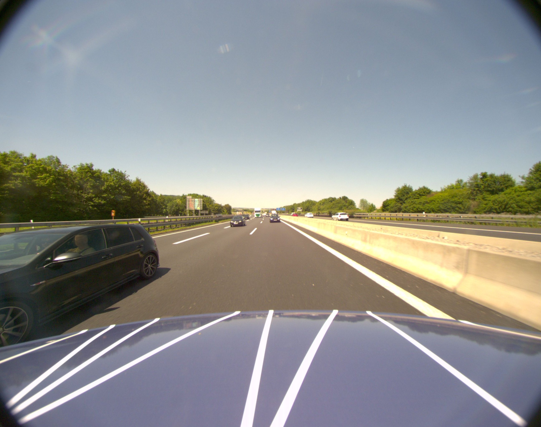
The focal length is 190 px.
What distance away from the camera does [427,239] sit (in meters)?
7.15

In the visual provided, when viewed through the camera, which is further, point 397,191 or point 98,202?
point 397,191

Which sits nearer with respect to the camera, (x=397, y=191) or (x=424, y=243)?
(x=424, y=243)

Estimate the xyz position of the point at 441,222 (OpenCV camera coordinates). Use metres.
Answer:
(19.54, 0.75, 21.88)

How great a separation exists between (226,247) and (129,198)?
46570mm

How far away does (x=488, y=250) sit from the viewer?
16.8 ft

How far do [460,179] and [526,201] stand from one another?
25568mm

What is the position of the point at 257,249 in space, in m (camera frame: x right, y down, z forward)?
(-0.67, 1.56, 8.85)

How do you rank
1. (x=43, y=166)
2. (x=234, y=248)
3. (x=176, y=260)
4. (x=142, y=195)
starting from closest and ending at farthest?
(x=176, y=260) → (x=234, y=248) → (x=43, y=166) → (x=142, y=195)

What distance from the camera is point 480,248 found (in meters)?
5.36

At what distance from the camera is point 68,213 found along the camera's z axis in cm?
3670

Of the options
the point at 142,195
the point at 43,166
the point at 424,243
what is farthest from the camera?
the point at 142,195

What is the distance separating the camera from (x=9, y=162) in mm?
30809

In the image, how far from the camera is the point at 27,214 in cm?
3243

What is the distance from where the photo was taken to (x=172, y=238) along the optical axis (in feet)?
48.3

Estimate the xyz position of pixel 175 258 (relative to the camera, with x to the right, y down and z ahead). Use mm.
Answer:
(-3846, 1705, 7607)

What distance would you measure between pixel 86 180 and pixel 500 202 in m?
83.8

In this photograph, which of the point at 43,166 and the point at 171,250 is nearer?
the point at 171,250

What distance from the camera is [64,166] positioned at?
36077 millimetres

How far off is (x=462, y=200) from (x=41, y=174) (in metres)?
86.1

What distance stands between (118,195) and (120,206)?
4822mm

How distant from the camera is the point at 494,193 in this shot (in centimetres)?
4073

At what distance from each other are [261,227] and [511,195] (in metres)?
50.1
